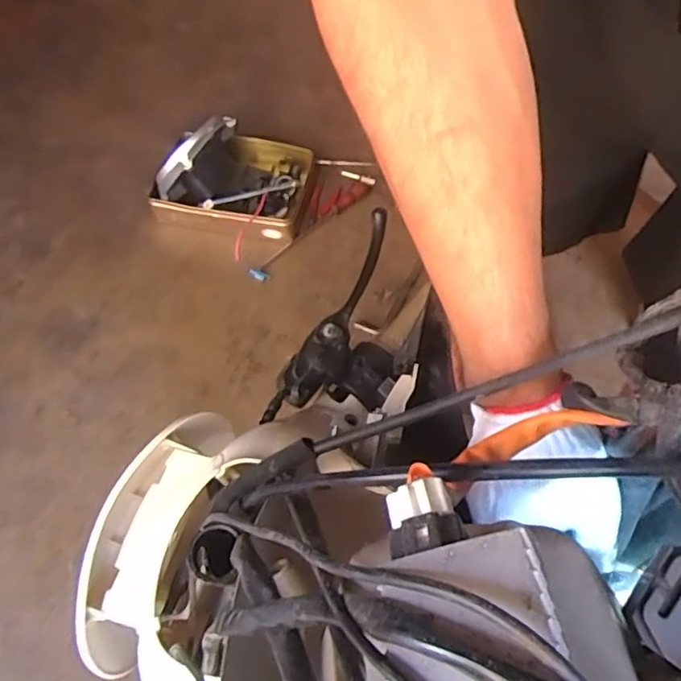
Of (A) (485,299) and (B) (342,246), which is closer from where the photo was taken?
(A) (485,299)

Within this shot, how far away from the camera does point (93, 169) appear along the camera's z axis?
147.2cm

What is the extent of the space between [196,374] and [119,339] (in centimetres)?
17.8

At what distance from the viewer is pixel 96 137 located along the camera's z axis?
1.547 metres

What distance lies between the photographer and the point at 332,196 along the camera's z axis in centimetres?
132.7

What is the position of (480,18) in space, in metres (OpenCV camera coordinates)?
(0.062, -0.141, 0.268)

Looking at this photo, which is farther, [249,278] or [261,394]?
[249,278]

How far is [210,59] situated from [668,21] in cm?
158.4

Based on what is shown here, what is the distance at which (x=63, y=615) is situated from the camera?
90.1 cm

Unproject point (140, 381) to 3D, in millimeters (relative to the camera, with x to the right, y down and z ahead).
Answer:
(-363, 75, 1107)

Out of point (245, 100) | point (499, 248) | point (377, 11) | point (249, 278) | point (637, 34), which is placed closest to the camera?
point (377, 11)

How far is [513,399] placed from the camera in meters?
0.331

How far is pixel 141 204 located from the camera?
1.363 m

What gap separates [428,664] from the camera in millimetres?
149

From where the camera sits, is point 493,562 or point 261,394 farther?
point 261,394

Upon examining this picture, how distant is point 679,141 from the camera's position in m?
0.412

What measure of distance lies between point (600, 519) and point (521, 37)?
0.251 m

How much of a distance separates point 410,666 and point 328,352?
1.327 feet

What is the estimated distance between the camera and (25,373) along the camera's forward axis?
111.2cm

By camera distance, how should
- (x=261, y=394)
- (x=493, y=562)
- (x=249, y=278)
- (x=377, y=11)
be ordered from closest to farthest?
(x=493, y=562), (x=377, y=11), (x=261, y=394), (x=249, y=278)

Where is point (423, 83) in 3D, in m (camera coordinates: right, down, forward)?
(0.036, -0.112, 0.267)

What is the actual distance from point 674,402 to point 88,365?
1.051 meters
